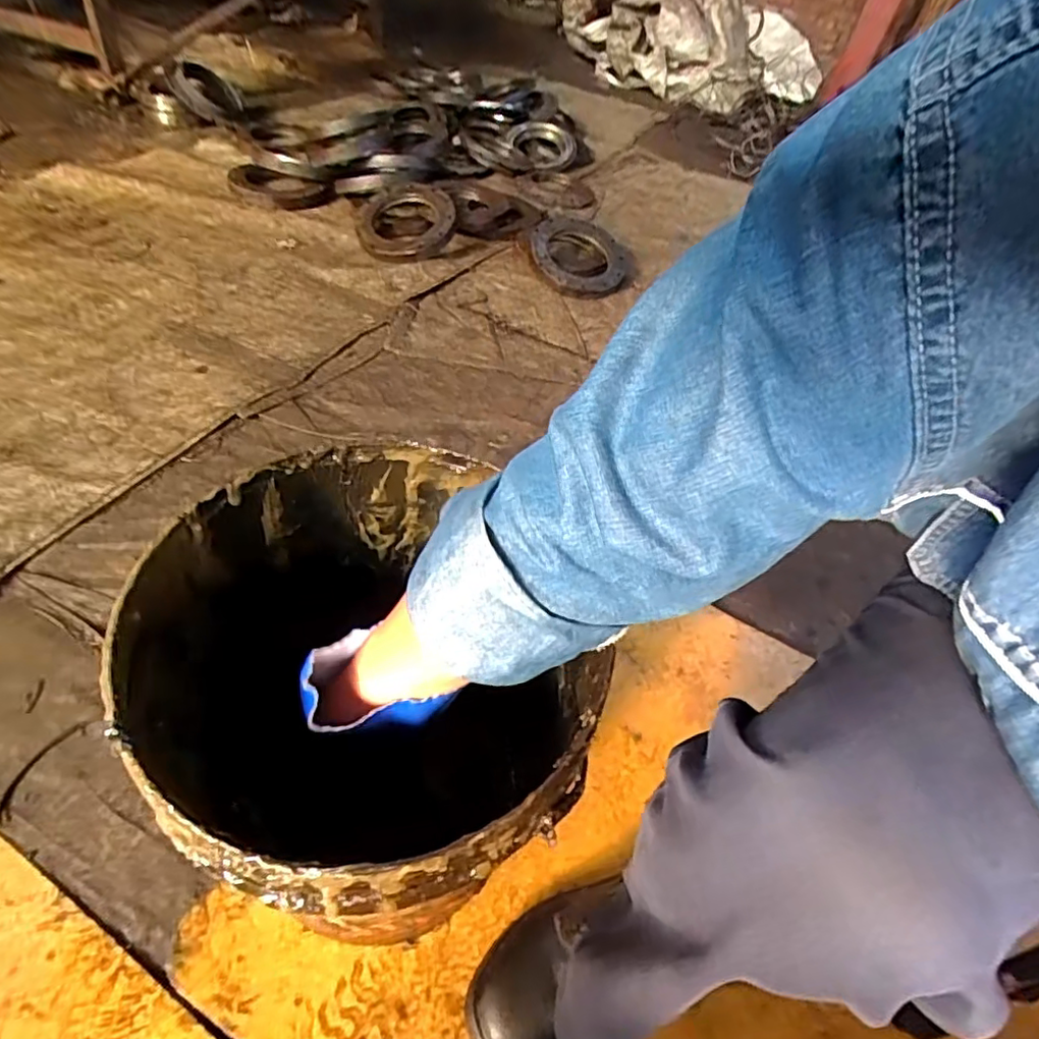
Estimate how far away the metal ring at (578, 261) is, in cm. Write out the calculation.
Opposite edges: (529, 257), (627, 257)
Actual size ≈ 20.2 cm
Size in the image = 627 - 529 = 98 px
Focal length ≈ 600 px
Depth = focal length × actual size / size in the image = 600 × 20.2 / 98 = 123.7 cm
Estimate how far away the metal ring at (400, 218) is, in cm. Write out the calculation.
Opposite edges: (354, 225), (456, 224)
Actual size ≈ 19.8 cm
Size in the image = √((456 - 354)² + (225 - 224)²) = 102 px
Depth = focal length × actual size / size in the image = 600 × 19.8 / 102 = 116.5 cm
